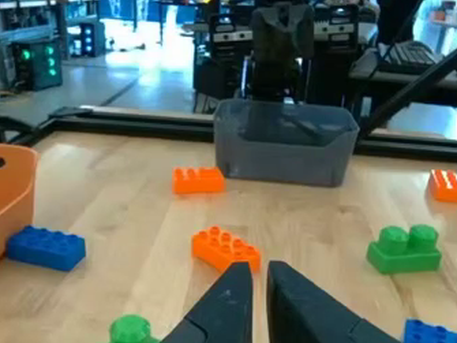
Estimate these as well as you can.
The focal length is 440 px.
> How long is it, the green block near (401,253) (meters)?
I'd put the green block near (401,253) at 0.064 m.
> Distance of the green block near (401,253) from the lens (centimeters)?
The camera is 42.1 cm from the green block near (401,253).
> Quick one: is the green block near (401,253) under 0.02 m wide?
no
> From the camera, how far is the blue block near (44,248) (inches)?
I'd say 15.7 in.
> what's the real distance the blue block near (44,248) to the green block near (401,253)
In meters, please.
approx 0.333 m
